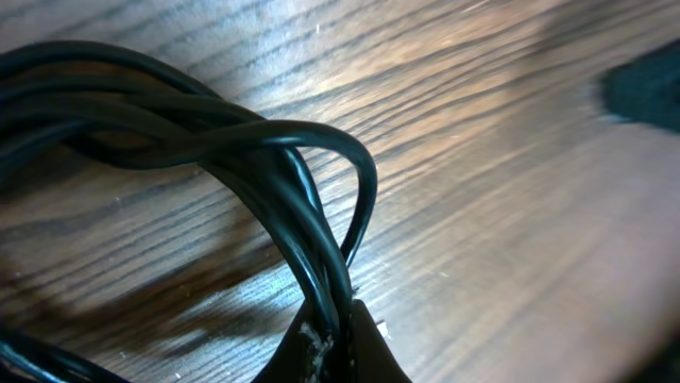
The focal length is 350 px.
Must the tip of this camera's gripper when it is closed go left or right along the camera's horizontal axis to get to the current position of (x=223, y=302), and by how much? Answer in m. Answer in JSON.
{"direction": "left", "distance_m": 0.044}

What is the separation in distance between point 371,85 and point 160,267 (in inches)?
3.91

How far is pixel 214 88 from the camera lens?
0.108 m

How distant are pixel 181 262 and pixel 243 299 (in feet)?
0.095

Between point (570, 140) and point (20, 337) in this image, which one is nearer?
point (20, 337)

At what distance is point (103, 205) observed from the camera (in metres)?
0.105

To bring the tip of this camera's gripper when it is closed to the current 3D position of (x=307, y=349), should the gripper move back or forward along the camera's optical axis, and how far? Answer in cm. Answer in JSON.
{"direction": "back", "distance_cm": 3.0}

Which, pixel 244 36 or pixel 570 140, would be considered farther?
pixel 570 140

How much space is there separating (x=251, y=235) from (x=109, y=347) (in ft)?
0.202

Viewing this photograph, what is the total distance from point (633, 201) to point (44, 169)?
31.9cm

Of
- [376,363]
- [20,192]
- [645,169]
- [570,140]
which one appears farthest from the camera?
[645,169]

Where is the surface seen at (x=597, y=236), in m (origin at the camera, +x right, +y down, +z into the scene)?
(0.174, 0.030, 0.232)

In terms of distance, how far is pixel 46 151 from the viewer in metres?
0.095

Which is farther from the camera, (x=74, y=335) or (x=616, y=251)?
(x=616, y=251)

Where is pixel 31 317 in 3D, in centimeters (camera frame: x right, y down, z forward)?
(-9.7, 3.9, 10.7)

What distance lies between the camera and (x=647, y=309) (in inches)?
11.97

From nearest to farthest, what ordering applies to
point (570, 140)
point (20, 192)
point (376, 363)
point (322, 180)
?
point (376, 363)
point (20, 192)
point (322, 180)
point (570, 140)

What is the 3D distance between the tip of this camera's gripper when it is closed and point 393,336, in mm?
97

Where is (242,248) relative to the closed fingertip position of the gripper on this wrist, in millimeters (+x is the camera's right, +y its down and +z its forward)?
(-36, -13, 33)

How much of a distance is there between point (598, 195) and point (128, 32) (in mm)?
257

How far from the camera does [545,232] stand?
205 mm

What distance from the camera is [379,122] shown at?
136mm

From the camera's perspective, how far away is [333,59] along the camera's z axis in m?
0.120

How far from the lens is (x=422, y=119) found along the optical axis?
14.3 cm

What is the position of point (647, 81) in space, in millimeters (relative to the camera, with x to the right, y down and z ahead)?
(102, -37, 114)

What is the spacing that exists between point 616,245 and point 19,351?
0.328 metres

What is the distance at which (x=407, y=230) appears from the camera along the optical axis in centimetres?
15.9
